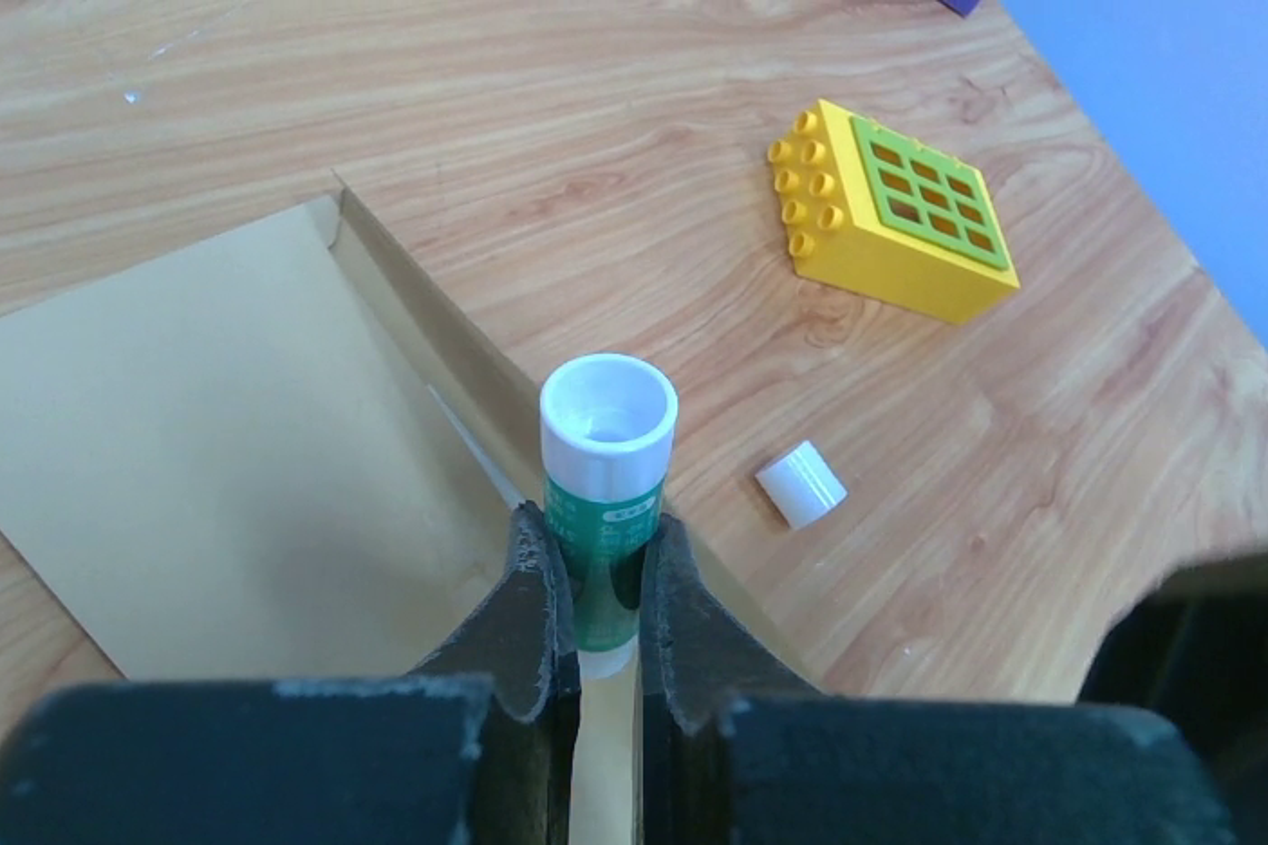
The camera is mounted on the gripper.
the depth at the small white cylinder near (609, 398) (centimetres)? Approximately 11.4 centimetres
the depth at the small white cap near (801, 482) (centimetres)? Approximately 23.3 centimetres
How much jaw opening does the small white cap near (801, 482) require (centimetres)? Approximately 1.9 centimetres
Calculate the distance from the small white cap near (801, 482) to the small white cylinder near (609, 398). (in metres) Approximately 0.133 metres
